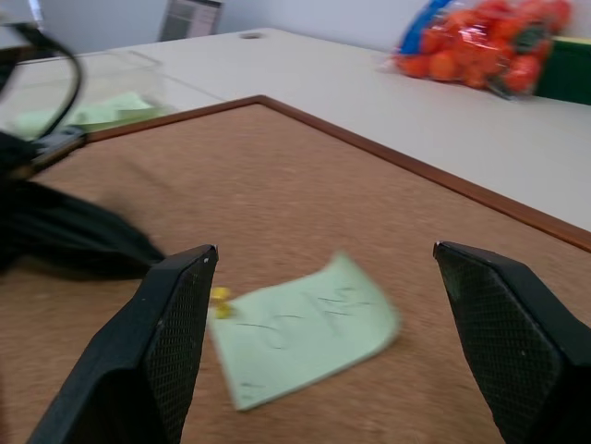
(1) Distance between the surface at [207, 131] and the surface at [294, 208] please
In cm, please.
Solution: about 14.4 cm
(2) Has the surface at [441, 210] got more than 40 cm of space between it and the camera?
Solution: nope
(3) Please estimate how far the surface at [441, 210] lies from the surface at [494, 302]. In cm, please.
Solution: about 16.1 cm
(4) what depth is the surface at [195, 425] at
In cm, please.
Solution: about 11.8 cm
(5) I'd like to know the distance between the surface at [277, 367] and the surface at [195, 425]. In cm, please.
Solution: about 3.4 cm
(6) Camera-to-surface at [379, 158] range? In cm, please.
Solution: about 28.3 cm
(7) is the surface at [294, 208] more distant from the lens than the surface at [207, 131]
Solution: nope
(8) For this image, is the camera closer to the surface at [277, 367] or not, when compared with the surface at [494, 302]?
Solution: nope
